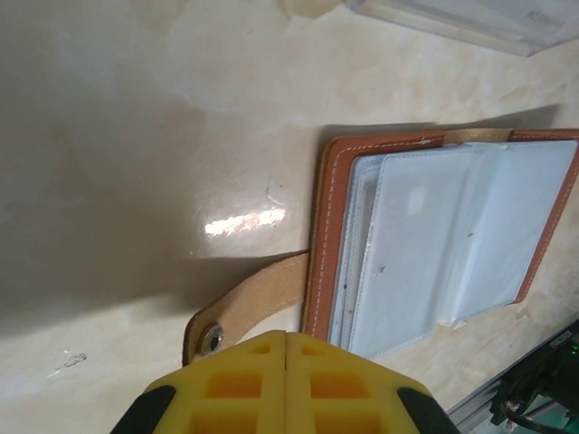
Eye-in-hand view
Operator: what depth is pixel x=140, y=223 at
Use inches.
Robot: roughly 3.6in
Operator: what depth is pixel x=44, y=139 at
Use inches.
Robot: roughly 2.9in
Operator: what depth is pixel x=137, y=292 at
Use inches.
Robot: roughly 3.9in
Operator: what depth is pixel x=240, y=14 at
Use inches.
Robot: roughly 3.3in
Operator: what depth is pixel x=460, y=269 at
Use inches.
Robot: roughly 6.7in
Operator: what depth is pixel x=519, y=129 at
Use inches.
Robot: roughly 6.2in
